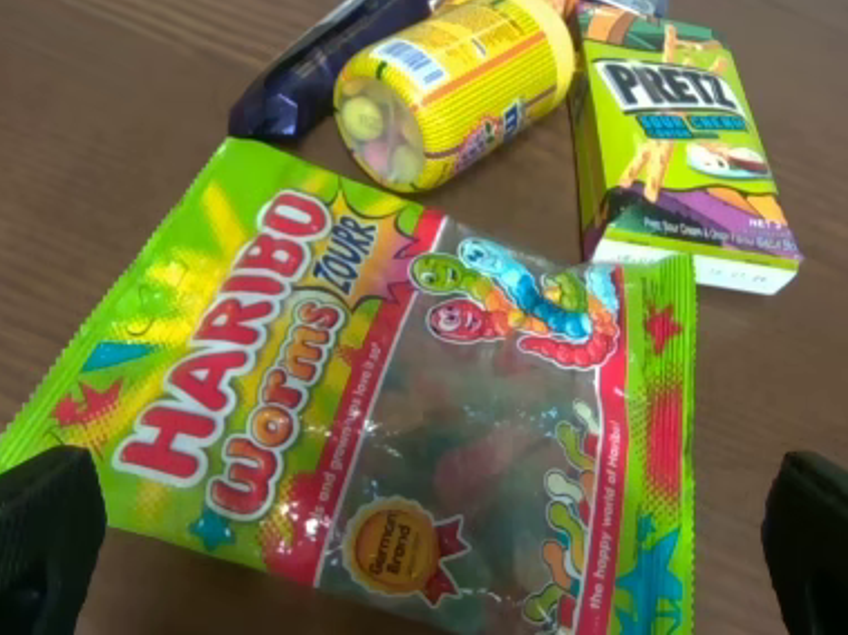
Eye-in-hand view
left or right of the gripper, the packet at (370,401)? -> Left!
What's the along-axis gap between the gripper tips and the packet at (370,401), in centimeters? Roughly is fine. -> It's 9 cm.
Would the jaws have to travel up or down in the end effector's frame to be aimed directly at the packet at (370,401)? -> Move down.
